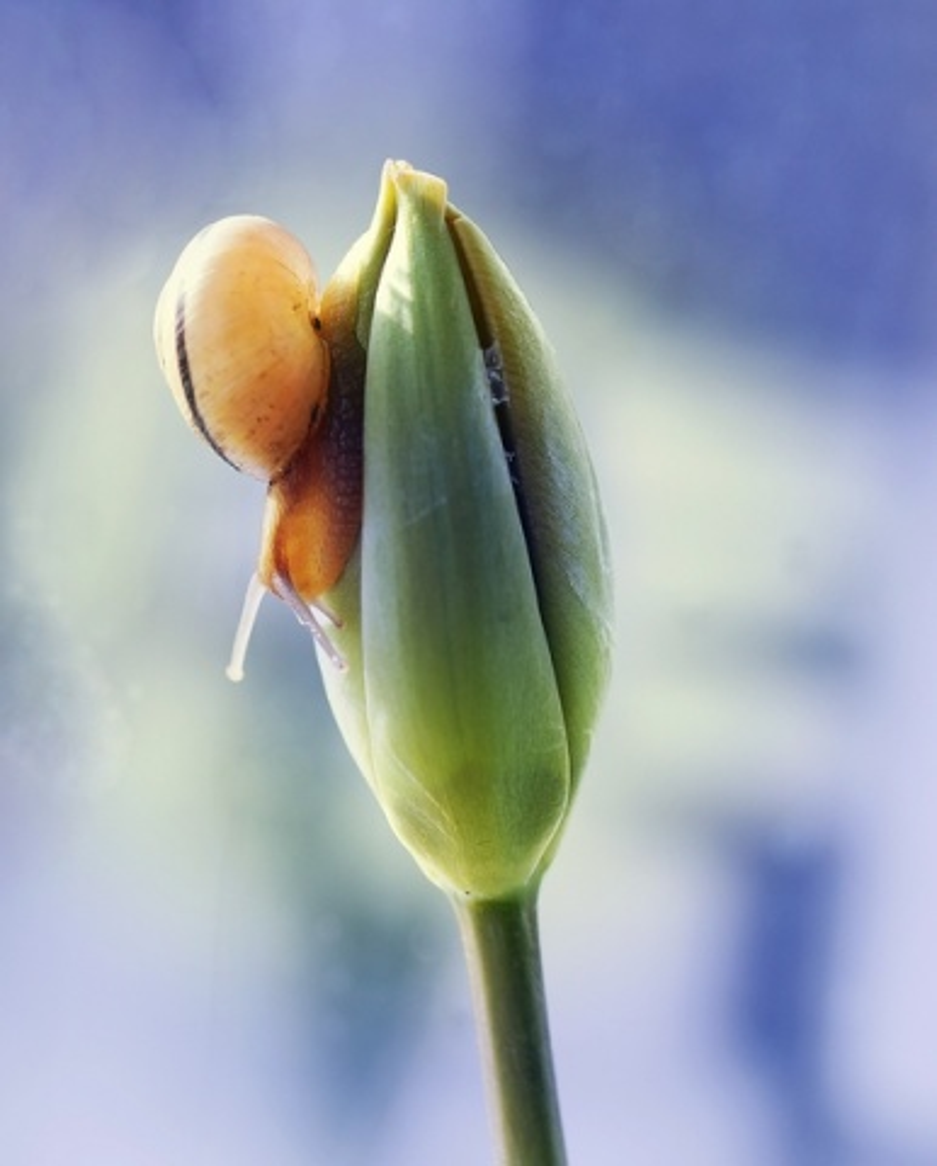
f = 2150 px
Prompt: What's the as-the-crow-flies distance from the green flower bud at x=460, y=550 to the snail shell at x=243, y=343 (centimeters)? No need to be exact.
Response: 2 cm.

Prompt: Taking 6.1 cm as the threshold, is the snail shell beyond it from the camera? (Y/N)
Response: Y.

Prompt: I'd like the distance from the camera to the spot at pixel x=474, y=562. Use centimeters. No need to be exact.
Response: 14 cm.

